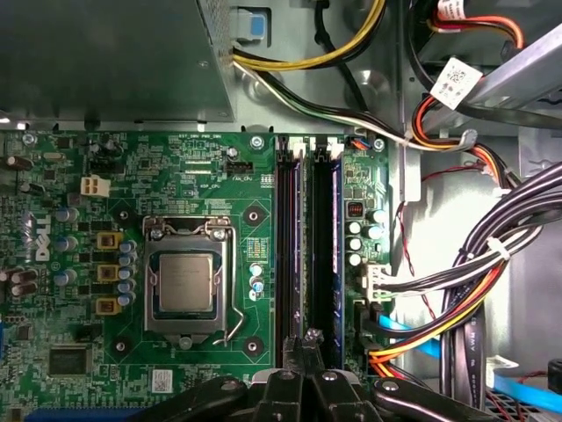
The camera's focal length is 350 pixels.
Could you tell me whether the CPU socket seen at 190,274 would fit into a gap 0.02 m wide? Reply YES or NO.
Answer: NO.
